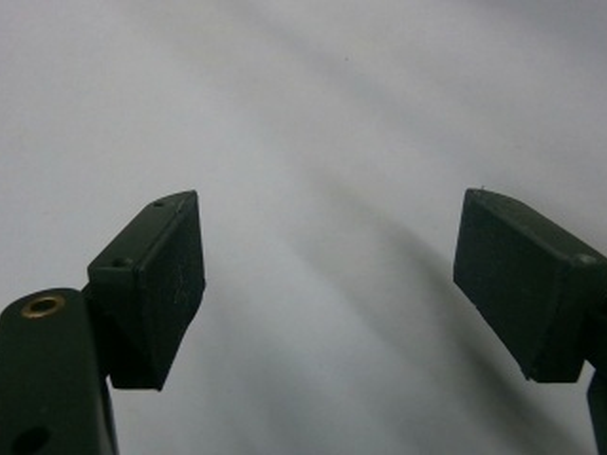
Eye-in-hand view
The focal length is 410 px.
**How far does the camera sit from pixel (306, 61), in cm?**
Estimated at 16.6 cm.

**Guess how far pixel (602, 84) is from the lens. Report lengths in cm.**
The camera is 13.0 cm from pixel (602, 84).

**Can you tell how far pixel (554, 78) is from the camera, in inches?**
It's 5.3 in away.

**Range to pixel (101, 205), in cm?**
Around 17.1 cm.

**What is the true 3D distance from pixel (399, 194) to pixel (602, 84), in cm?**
My estimate is 7.2 cm.

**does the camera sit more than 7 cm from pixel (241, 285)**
yes

